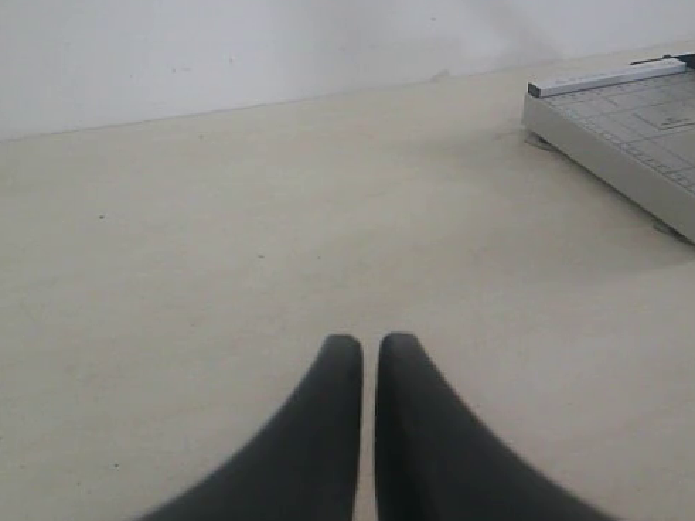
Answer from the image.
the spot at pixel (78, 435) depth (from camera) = 351 mm
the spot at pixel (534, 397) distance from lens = 363 mm
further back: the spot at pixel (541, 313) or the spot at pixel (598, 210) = the spot at pixel (598, 210)
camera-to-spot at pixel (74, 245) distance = 484 mm
